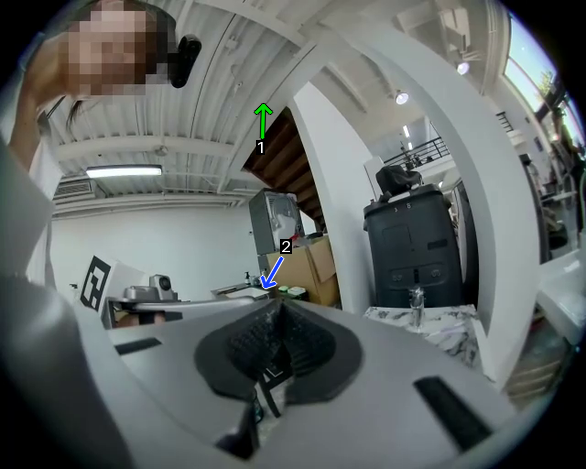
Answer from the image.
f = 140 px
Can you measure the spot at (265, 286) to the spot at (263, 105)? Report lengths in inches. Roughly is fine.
73
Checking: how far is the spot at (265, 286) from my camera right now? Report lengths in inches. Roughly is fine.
49
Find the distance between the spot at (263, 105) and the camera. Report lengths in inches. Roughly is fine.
45
